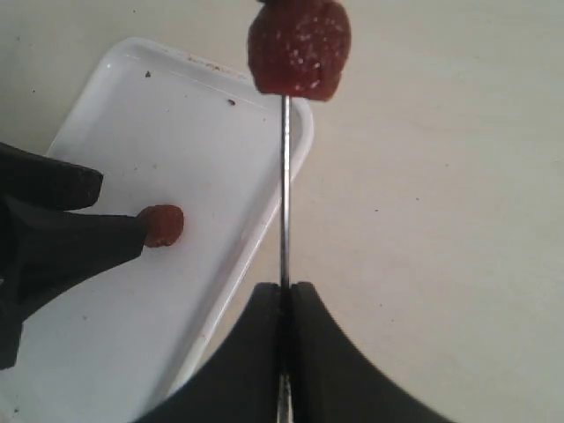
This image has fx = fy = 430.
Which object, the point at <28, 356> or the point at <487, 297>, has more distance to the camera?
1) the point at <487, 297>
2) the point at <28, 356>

2

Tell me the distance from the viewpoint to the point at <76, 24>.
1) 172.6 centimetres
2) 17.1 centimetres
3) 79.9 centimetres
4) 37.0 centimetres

4

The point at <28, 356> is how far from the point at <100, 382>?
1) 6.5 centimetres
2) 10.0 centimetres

1

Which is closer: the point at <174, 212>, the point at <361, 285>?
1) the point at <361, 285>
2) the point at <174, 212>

1

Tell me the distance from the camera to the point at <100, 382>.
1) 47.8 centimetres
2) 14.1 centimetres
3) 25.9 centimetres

3

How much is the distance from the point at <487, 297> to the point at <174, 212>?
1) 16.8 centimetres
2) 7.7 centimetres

1

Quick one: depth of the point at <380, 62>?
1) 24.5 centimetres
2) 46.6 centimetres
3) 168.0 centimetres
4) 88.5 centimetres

1

